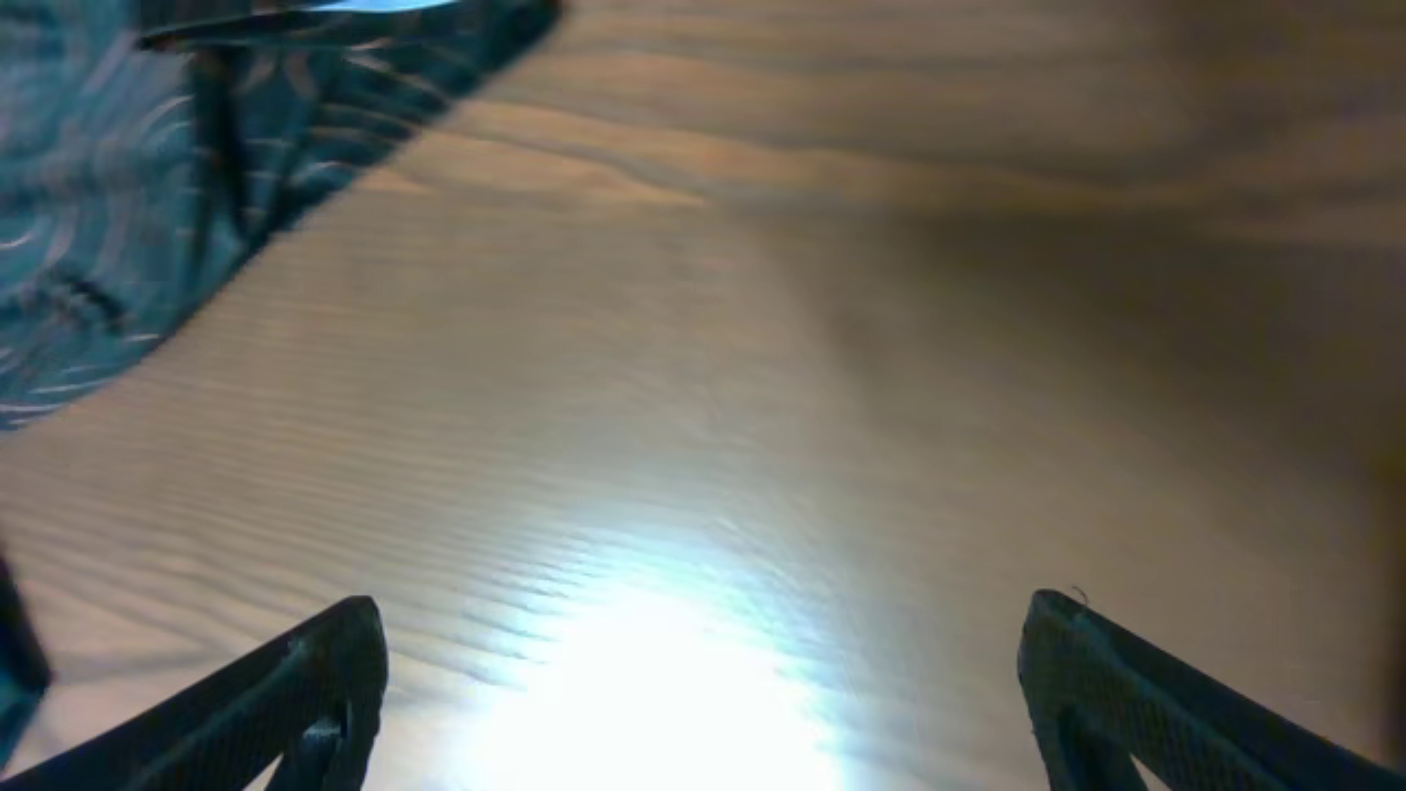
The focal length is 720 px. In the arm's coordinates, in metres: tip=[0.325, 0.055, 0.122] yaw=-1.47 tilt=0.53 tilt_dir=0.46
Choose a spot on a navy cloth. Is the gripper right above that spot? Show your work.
Navy cloth: at (203, 110)
Going straight down, the gripper lands at: (787, 530)
Error right in the picture ≈ -0.230 m
Error up in the picture ≈ 0.160 m
Picture right, in the arm's axes = (cos(yaw), sin(yaw)) = (cos(-1.47), sin(-1.47)) = (0.101, -0.995)
Picture up, in the arm's axes = (-sin(yaw), cos(yaw)) = (0.995, 0.101)
Move = error right · picture right + error up · picture up = -0.230 · (0.101, -0.995) + 0.160 · (0.995, 0.101) = (0.136, 0.245) m
Target = tip + move = (0.325, 0.055) + (0.136, 0.245) = (0.461, 0.300) m
Distance to move = √(0.136² + 0.245²) = 0.280 m
Lined up (within 0.02 m)? 0.280 ≥ 0.02, so no
